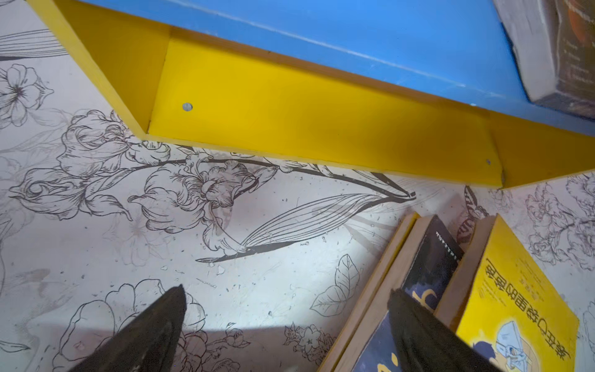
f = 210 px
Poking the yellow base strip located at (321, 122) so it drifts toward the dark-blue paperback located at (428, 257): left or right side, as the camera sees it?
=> Left
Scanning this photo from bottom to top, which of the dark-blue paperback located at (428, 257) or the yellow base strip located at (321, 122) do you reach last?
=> The yellow base strip
